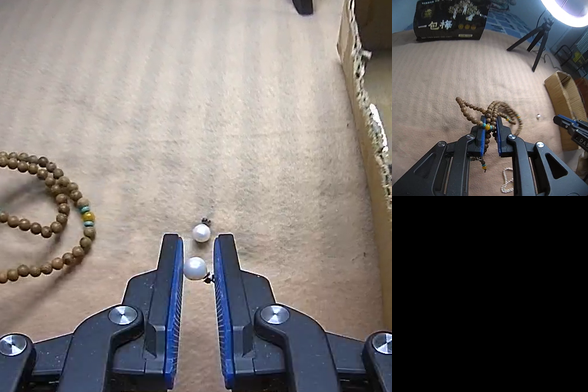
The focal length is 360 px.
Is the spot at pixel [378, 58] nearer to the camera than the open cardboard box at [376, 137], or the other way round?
the open cardboard box at [376, 137]

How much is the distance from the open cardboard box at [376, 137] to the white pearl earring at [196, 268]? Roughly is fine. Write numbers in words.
eight centimetres

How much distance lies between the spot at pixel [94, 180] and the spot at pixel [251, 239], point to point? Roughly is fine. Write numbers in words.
ten centimetres

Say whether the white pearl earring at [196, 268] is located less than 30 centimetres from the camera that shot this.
yep

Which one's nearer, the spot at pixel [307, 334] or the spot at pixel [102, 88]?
the spot at pixel [307, 334]

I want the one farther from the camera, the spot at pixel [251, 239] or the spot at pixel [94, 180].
the spot at pixel [94, 180]

